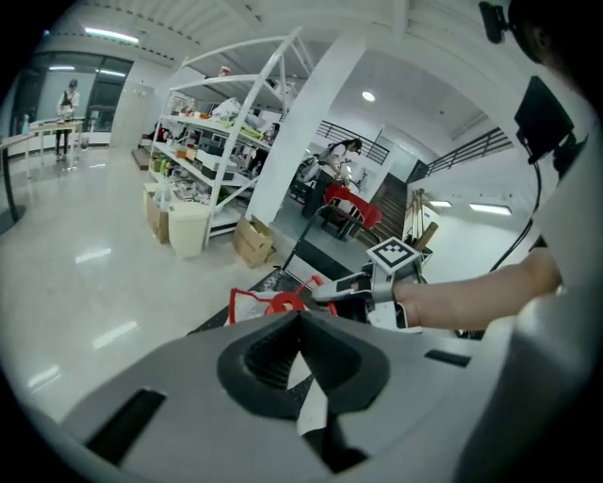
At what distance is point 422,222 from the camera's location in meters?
2.884

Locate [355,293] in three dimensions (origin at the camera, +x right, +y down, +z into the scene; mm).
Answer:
(88, 81, 206)

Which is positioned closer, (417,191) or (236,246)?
(236,246)

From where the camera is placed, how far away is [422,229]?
8.936 feet

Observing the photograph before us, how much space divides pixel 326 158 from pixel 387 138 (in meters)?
7.369

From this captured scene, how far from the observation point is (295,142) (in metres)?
1.131

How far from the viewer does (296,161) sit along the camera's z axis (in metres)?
1.301

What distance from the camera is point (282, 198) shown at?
1516 millimetres

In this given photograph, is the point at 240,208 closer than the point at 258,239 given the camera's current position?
No

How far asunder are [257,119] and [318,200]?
5.038ft

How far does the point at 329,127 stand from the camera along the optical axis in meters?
5.757

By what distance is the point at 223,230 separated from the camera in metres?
1.362

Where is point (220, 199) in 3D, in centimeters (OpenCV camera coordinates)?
(-80.4, -43.7, 132.6)

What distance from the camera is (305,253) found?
1032 millimetres

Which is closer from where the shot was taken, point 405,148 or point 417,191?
point 417,191

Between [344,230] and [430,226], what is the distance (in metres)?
1.930

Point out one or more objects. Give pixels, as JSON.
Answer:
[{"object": "jug handle", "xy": [271, 305]}]

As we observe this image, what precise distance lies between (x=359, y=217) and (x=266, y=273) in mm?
1768
